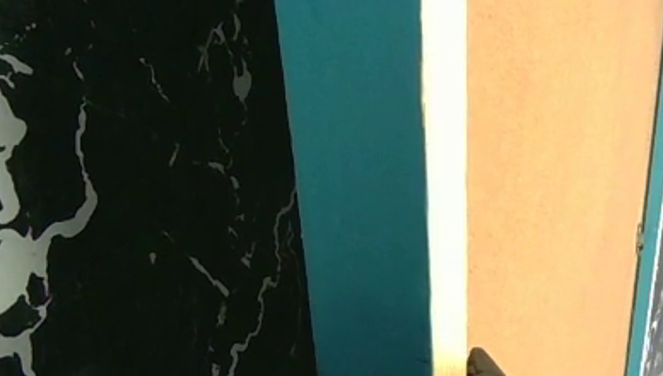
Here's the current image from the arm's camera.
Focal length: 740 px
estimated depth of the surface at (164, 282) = 0.164 m
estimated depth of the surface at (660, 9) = 0.400 m
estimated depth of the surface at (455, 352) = 0.115 m
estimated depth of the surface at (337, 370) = 0.114 m
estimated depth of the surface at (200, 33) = 0.158 m
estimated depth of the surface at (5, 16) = 0.126 m
